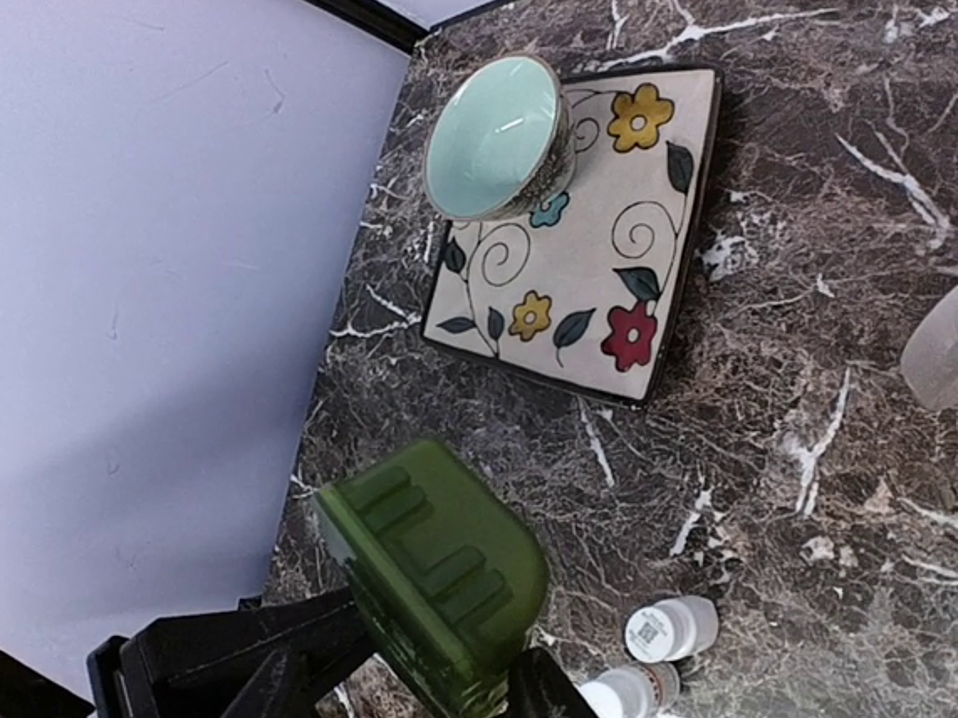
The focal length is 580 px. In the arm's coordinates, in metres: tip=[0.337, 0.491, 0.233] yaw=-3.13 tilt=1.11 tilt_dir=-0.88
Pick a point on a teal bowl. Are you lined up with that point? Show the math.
Teal bowl: pixel (500, 146)
Going straight down, the gripper lands at: (771, 586)
Error right in the picture: about -0.109 m
Error up in the picture: about 0.289 m
Picture right, in the arm's axes = (cos(yaw), sin(yaw)) = (cos(-3.13), sin(-3.13)) = (-1.000, -0.012)
Picture up, in the arm's axes = (-sin(yaw), cos(yaw)) = (0.012, -1.000)
Move = error right * picture right + error up * picture up = -0.109 * (-1.000, -0.012) + 0.289 * (0.012, -1.000) = (0.112, -0.288) m
Goal = tip + move = (0.337, 0.491) + (0.112, -0.288) = (0.449, 0.203) m
Distance to move = sqrt(0.112^2 + (-0.288)^2) = 0.309 m
Lined up (within 0.02 m)? 0.309 >= 0.02, so no
